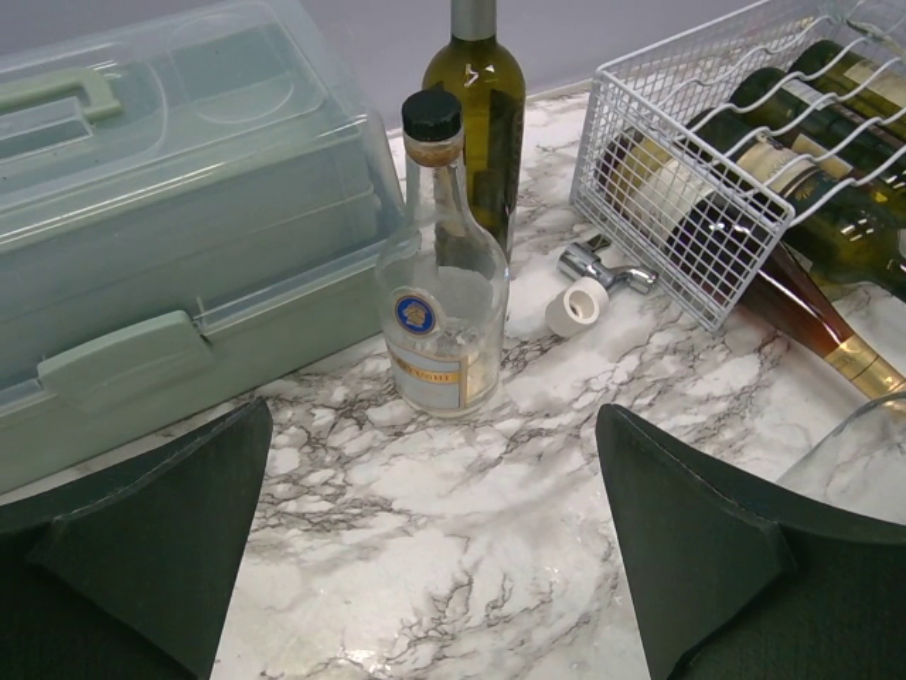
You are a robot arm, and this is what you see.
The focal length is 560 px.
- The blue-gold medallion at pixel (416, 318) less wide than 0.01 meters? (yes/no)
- no
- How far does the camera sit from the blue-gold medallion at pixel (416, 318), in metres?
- About 0.336 meters.
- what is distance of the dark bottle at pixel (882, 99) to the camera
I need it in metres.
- About 0.545 meters from the camera.
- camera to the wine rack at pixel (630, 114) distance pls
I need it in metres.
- About 0.462 meters from the camera.
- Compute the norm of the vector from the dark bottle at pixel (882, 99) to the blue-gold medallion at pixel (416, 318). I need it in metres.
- The distance is about 0.543 meters.
